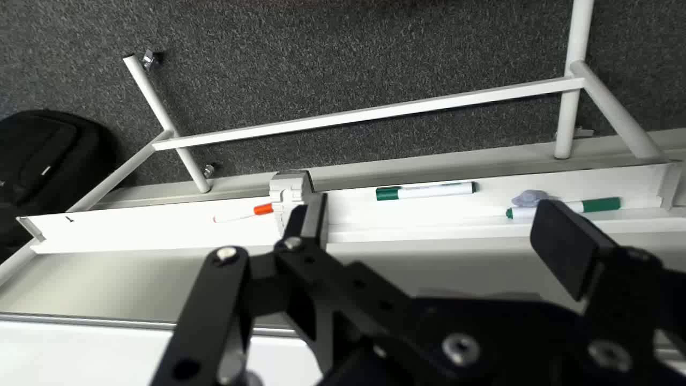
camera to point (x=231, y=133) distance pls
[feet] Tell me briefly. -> Maybe 4.1 feet.
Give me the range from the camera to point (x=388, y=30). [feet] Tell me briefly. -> Roughly 3.7 feet from the viewpoint.
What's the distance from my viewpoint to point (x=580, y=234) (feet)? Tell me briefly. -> 0.4 feet.
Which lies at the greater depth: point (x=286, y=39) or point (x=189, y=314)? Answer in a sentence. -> Point (x=286, y=39), it's more distant.
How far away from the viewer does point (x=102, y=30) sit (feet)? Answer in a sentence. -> Its depth is about 4.2 feet.
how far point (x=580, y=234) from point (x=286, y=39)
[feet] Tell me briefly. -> roughly 4.0 feet
